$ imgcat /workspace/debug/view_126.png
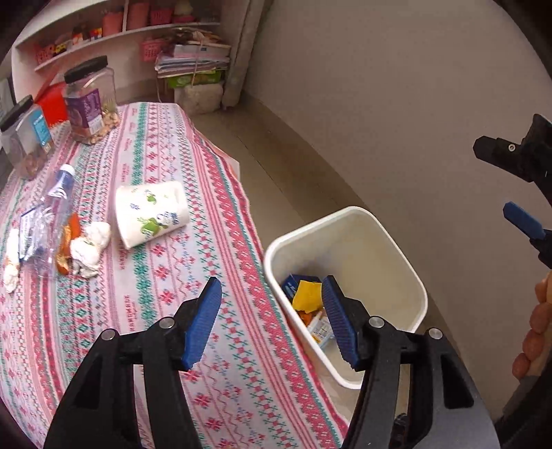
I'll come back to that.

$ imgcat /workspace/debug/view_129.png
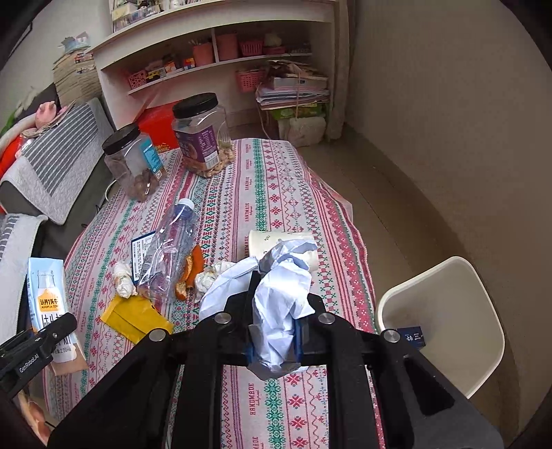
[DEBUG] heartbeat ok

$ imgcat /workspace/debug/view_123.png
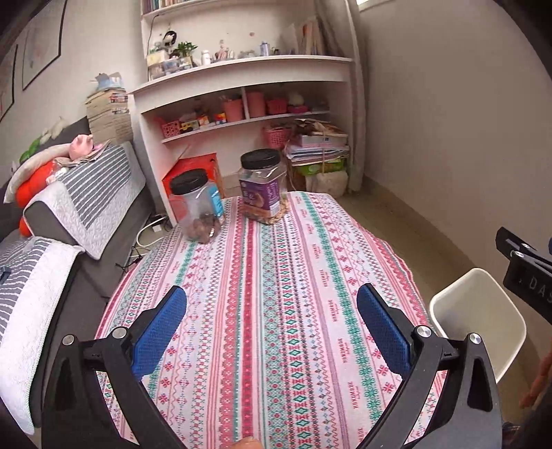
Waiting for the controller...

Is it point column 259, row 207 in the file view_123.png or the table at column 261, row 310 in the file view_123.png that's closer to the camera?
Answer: The table at column 261, row 310 in the file view_123.png.
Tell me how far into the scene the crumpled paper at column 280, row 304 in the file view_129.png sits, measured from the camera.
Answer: Roughly 8.1 centimeters.
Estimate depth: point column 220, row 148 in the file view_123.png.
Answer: Roughly 126.0 centimeters.
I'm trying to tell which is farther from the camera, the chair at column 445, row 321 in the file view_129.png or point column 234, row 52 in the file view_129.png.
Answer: Point column 234, row 52 in the file view_129.png.
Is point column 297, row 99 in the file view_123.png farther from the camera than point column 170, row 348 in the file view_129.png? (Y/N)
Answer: Y.
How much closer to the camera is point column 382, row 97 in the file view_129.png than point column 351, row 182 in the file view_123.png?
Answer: 41.6 centimeters.
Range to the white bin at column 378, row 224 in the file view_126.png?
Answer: Roughly 33.6 centimeters.
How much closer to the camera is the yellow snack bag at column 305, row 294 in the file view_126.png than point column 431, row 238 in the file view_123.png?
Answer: 30.8 centimeters.
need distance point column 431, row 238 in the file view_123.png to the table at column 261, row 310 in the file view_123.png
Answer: Roughly 80.1 centimeters.
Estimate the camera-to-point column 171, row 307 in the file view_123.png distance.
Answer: Roughly 9.1 centimeters.
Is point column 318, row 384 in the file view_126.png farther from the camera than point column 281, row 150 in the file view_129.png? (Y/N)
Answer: N.
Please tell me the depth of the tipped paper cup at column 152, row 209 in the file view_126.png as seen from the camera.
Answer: Roughly 20.0 centimeters.
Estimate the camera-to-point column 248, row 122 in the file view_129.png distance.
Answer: Roughly 122.7 centimeters.
